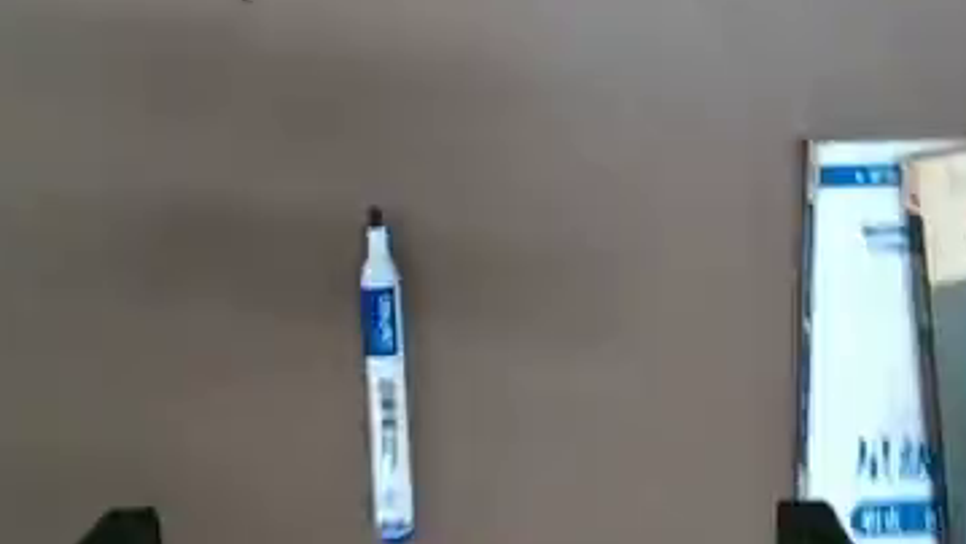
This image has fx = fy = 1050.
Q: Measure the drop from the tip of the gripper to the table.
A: 26.6 cm
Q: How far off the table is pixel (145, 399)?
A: 0.0 cm
